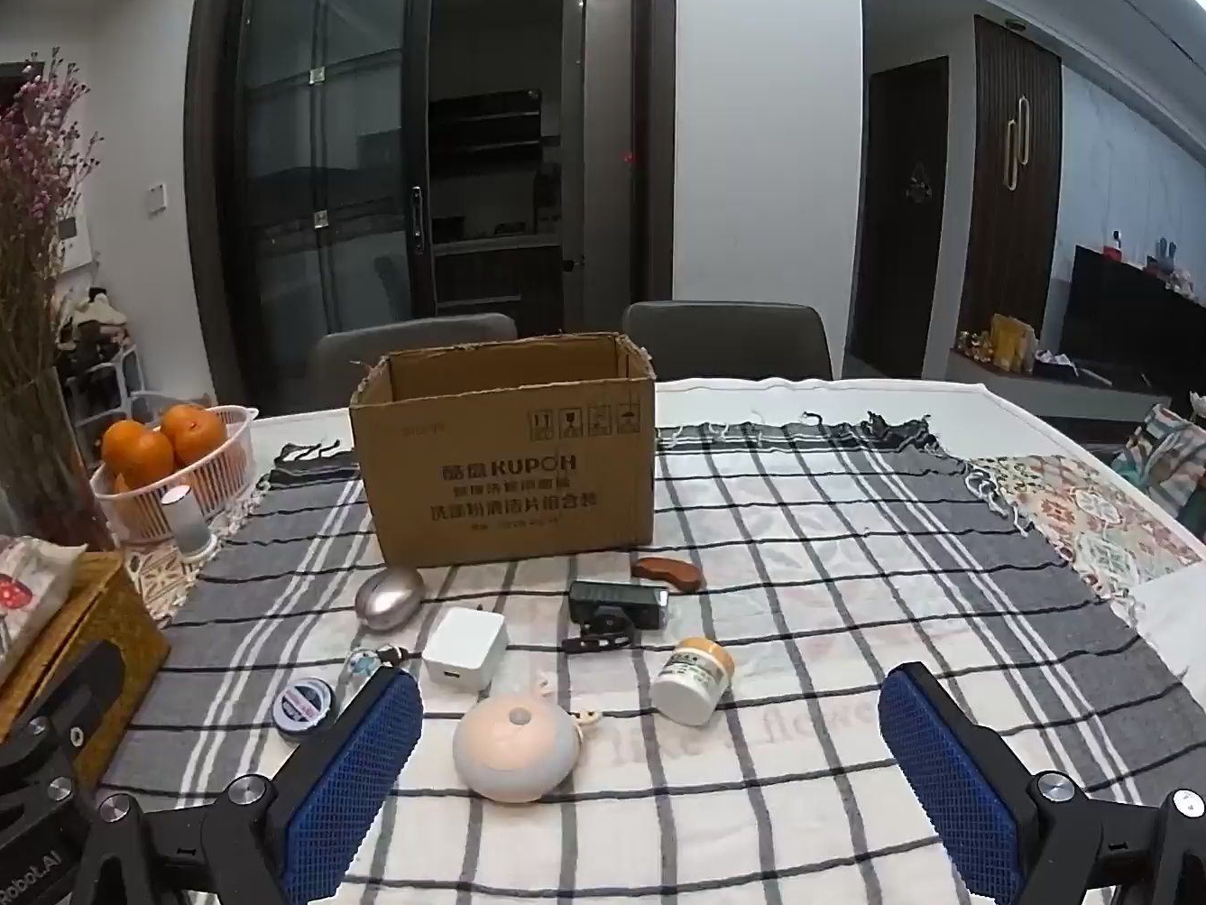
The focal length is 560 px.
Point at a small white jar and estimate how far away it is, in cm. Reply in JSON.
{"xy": [686, 692], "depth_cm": 30.2}
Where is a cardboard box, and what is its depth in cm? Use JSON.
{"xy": [516, 447], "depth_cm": 39.9}
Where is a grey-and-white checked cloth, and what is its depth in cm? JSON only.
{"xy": [737, 888], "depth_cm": 22.7}
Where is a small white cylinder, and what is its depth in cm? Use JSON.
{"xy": [196, 541], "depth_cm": 43.3}
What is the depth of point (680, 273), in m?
1.532
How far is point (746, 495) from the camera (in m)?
0.549
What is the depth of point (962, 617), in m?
0.390
